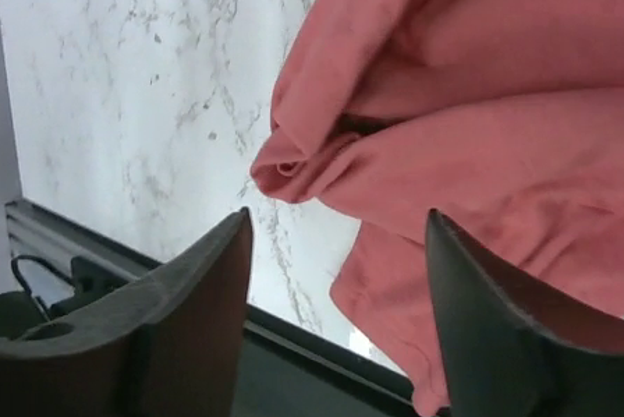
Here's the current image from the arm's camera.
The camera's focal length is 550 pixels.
Please tell me the depth of the pink cloth located at x=546, y=57 as seen from the camera.
Depth: 24.5 cm.
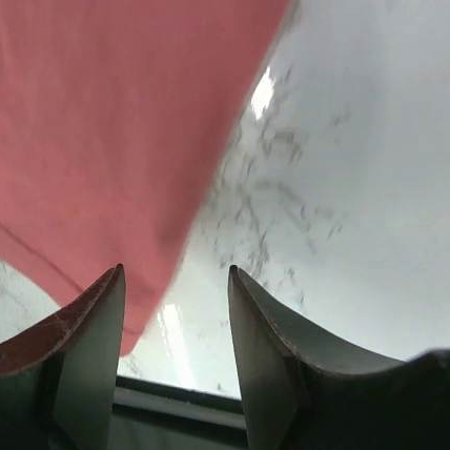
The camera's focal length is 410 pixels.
Please tell me the depth of the pink cloth located at x=53, y=107 as seen from the camera.
Depth: 17.5 cm.
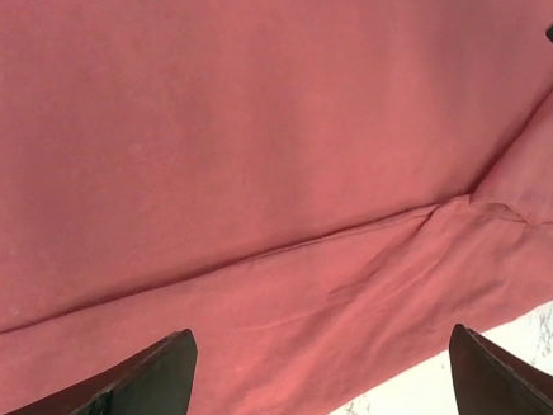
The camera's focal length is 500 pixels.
Please tell me the depth of the pink cloth located at x=313, y=170 as seen from the camera.
Depth: 30.4 cm.
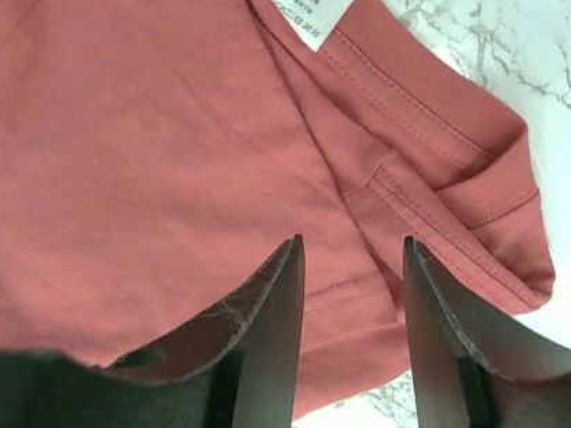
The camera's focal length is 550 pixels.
Please tell me the depth of the pink cloth located at x=131, y=128 as seen from the camera.
Depth: 20.9 cm.
